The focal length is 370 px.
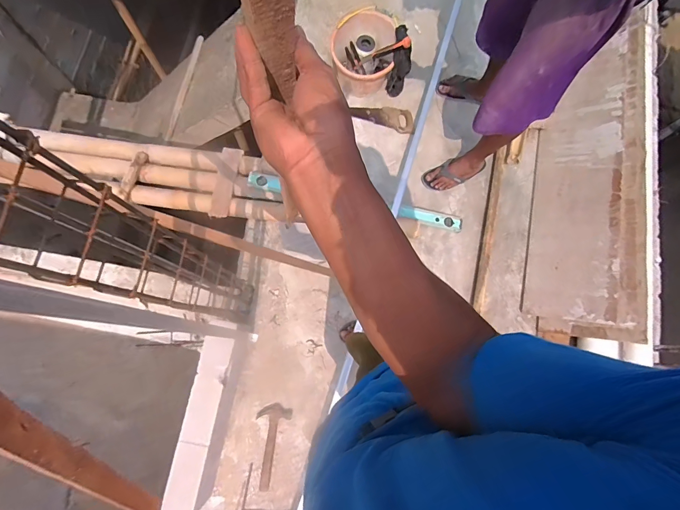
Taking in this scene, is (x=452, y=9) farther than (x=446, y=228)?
Yes

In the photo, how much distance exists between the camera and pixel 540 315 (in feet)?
4.786

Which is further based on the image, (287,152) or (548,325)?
(548,325)

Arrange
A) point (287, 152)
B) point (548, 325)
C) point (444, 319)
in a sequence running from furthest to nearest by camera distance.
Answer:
point (548, 325), point (444, 319), point (287, 152)

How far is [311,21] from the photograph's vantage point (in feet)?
5.901

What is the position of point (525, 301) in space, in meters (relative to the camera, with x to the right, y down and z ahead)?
(0.763, 0.190, 1.503)

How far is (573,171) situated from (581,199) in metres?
0.124

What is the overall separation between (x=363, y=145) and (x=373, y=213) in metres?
1.394

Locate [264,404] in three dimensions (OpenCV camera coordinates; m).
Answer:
(-0.289, 0.568, 1.393)

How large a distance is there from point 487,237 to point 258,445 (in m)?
1.219

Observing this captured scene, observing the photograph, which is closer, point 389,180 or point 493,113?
point 493,113

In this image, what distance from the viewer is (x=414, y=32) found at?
5.978 feet

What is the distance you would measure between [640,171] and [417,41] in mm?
1150

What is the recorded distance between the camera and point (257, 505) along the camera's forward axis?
4.310ft

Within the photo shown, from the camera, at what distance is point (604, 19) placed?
2.791ft

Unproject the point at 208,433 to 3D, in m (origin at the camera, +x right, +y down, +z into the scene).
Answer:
(-0.424, 0.573, 1.176)

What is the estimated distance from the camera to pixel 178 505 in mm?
1118

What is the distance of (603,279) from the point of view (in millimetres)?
1344

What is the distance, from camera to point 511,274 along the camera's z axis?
150.9cm

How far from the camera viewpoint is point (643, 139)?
4.850 feet

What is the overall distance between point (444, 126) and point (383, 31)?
48.4 centimetres

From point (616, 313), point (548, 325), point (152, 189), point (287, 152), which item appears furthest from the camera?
point (152, 189)

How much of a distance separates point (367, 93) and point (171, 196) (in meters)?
1.003
